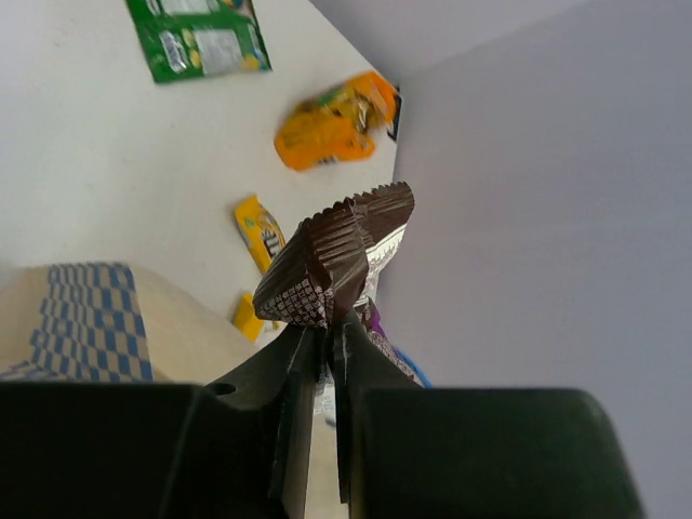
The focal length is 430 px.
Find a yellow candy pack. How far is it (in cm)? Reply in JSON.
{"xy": [328, 127], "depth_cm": 58.2}
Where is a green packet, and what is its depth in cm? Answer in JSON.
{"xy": [190, 38], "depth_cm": 51.3}
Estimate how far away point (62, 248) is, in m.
0.414
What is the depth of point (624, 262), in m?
0.539
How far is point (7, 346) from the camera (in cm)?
31.6
